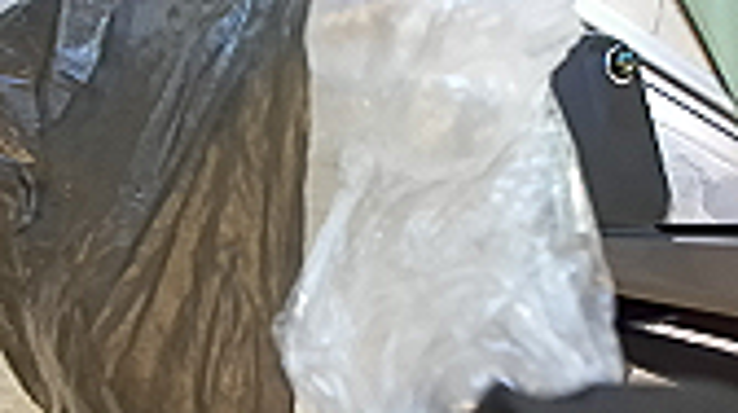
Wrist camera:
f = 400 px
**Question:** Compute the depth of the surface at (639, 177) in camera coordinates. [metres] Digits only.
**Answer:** 0.549

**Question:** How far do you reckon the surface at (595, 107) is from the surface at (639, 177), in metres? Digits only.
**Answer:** 0.114

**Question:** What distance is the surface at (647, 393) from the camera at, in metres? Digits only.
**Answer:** 0.077

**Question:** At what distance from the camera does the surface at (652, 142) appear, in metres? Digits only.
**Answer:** 0.574

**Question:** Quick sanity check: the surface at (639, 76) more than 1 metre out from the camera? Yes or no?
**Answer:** no

